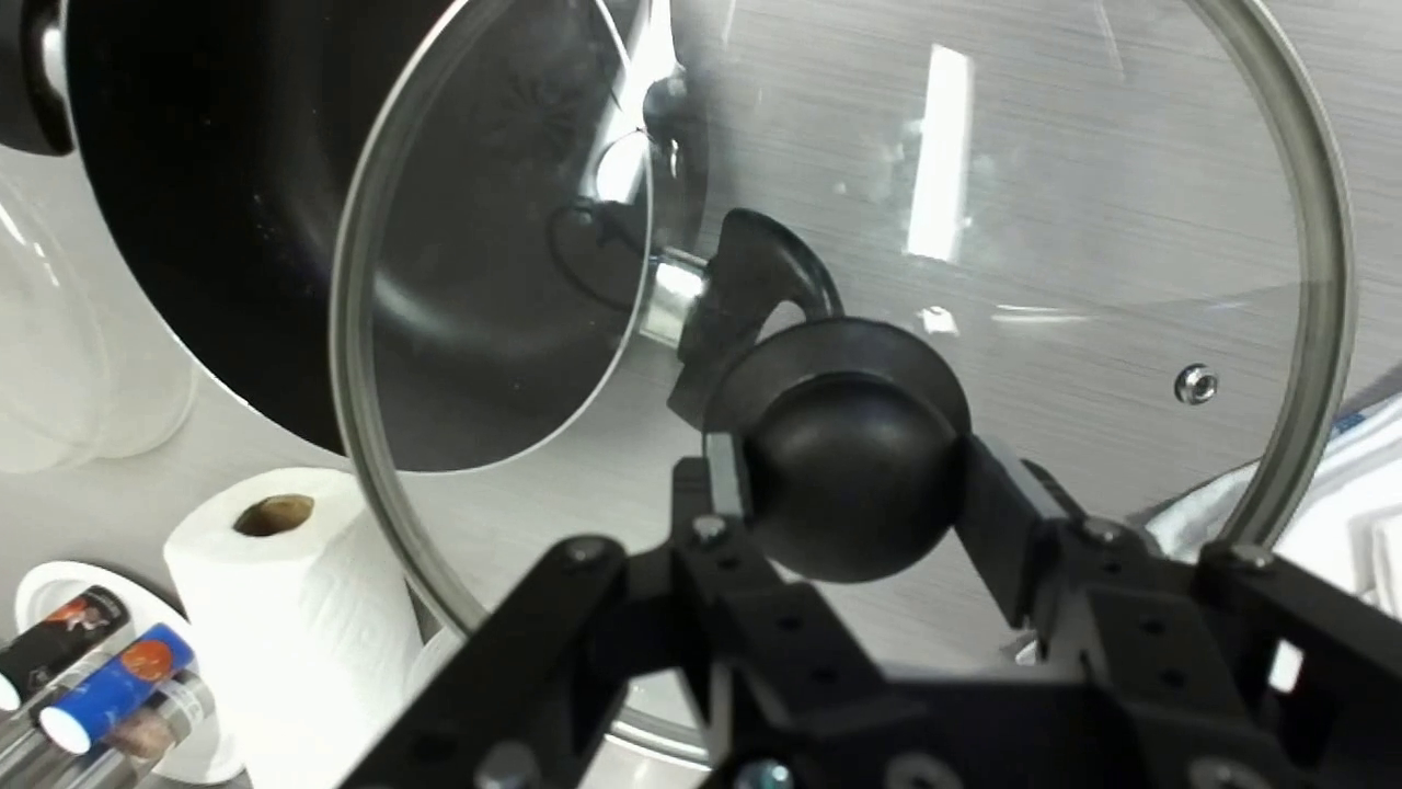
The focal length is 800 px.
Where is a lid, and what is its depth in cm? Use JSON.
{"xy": [1034, 184], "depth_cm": 31.9}
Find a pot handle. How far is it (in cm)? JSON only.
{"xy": [36, 133], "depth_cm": 32.5}
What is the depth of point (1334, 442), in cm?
31.9
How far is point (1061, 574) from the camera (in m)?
0.121
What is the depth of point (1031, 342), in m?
0.345
